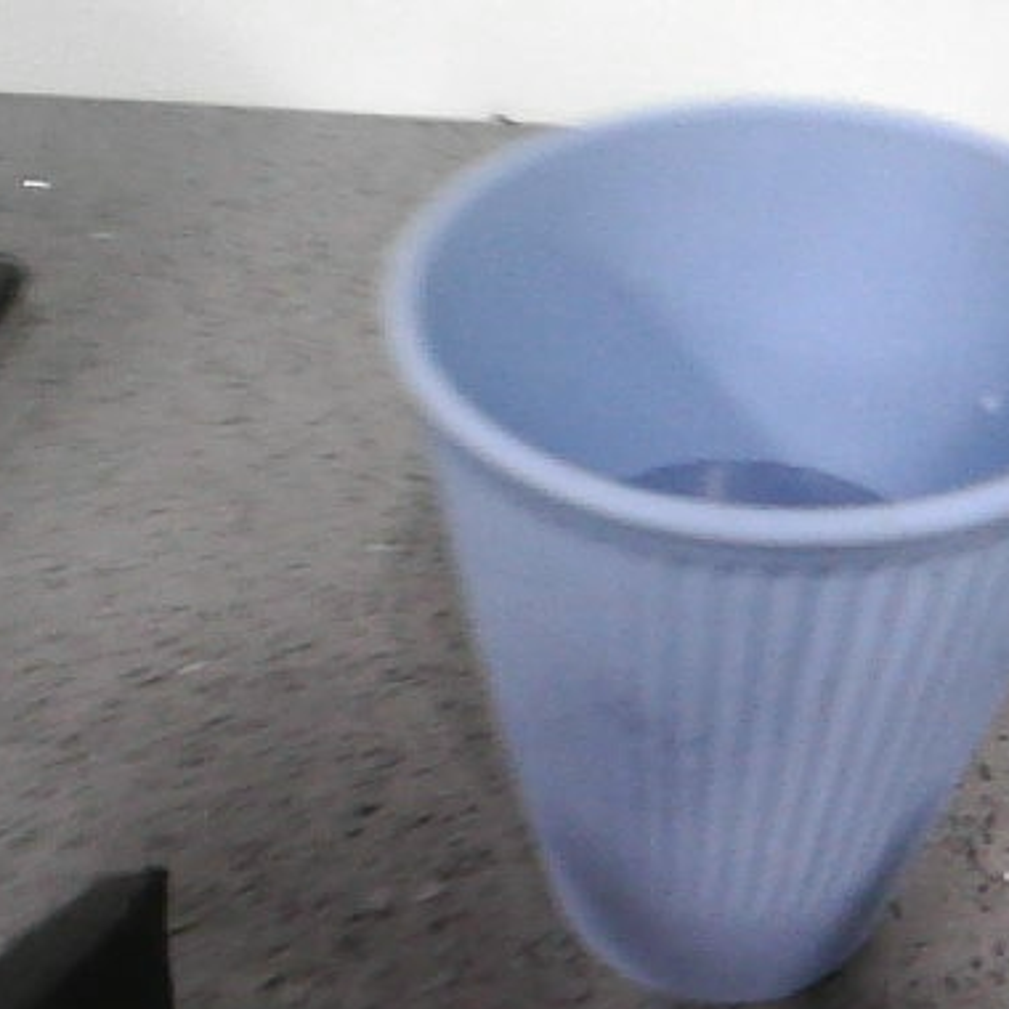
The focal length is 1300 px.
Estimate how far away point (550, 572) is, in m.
0.127
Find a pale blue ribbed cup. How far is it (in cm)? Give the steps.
Position in the image: (787, 386)
Endpoints: (520, 793), (903, 115)
Size in pixels = √((903 - 520)² + (793 - 115)²) = 779 px
Actual size ≈ 10.1 cm
Depth = focal length · actual size / size in pixels = 1300 · 10.1 / 779 = 16.9 cm
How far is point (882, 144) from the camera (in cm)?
16.9
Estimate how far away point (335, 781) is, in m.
0.223
